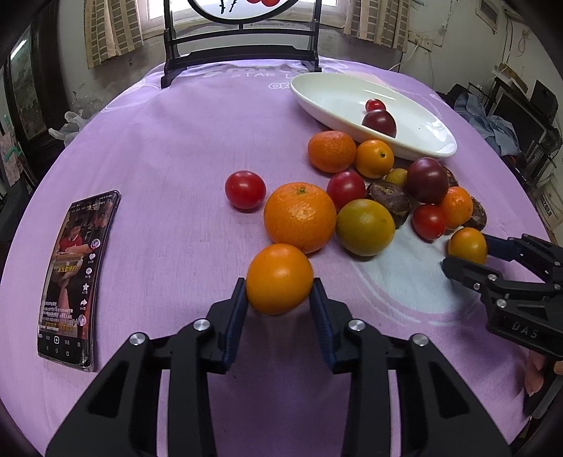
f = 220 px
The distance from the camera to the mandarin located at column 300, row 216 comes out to 5 in.
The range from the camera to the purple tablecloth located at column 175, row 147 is 8 in.
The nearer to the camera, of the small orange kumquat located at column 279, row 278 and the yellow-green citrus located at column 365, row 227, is the small orange kumquat.
